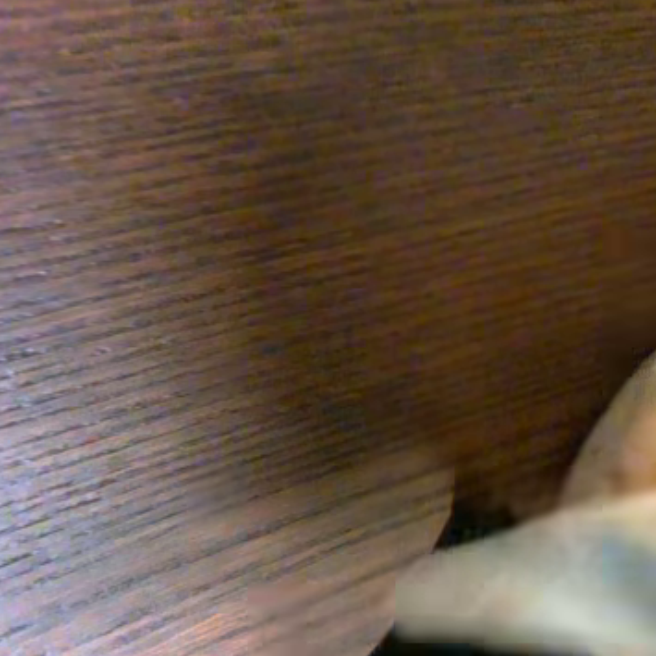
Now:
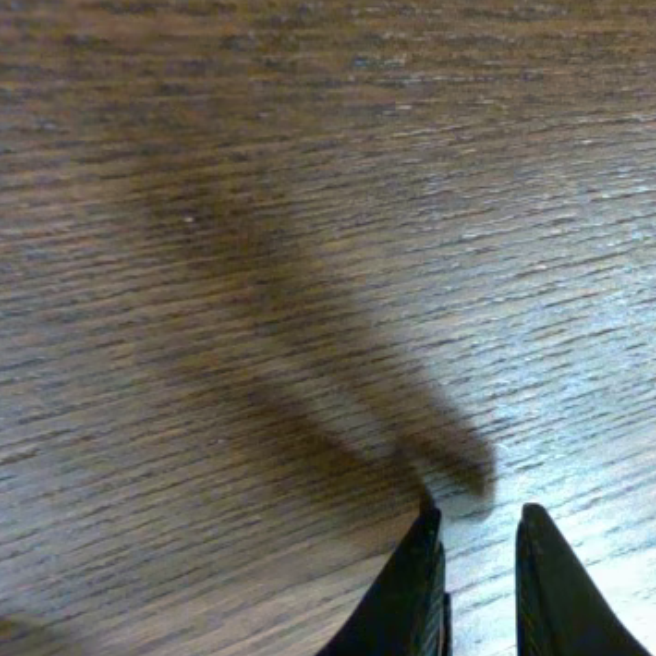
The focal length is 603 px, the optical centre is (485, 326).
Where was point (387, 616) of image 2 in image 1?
on the gripper
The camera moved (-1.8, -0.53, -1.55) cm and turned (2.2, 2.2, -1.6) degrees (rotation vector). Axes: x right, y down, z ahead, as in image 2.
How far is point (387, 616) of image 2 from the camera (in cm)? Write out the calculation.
Same point in image 1: it moves with the camera, so can't triangulate
Depth by eye ≈ 6.4 cm
